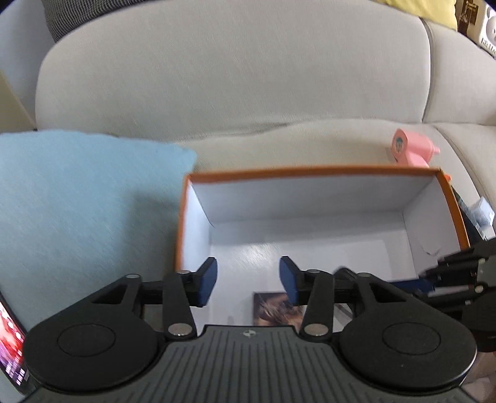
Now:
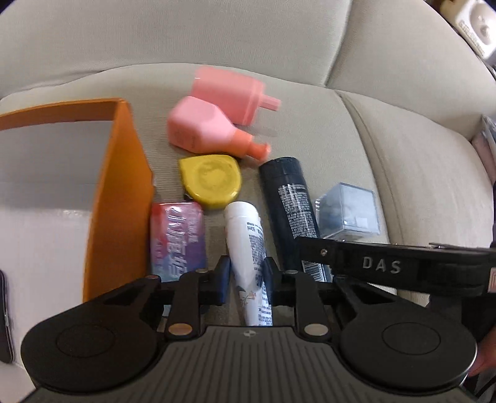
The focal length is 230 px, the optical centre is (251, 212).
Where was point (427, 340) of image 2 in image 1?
on the gripper
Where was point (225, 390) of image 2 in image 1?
on the gripper
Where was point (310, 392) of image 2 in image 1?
on the gripper
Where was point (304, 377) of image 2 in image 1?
on the gripper
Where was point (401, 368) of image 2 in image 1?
on the gripper
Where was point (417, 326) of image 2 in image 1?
on the gripper
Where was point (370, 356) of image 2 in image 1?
on the gripper
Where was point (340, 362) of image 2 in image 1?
on the gripper
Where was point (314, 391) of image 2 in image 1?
on the gripper
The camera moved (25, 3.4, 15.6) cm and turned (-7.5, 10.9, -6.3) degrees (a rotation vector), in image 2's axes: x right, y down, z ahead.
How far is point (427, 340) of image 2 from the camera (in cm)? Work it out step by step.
In image 1: it moves with the camera, so can't triangulate
Depth by eye ≈ 4.4 cm
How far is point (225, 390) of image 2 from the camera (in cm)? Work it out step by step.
In image 1: it moves with the camera, so can't triangulate
Depth by eye ≈ 4.0 cm
